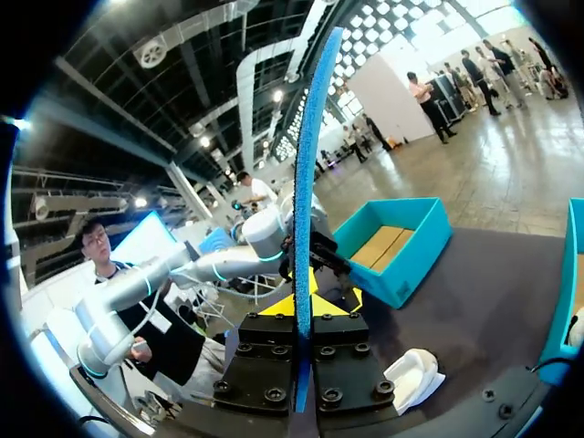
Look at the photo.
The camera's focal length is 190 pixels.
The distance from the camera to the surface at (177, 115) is three hundred eighty-nine centimetres.
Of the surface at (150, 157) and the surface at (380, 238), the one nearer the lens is the surface at (380, 238).
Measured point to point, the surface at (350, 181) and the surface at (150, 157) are five hundred ninety-five centimetres apart.
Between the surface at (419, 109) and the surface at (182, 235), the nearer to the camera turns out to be the surface at (419, 109).
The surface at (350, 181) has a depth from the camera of five hundred twenty-nine centimetres.
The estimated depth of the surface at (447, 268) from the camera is forty centimetres.
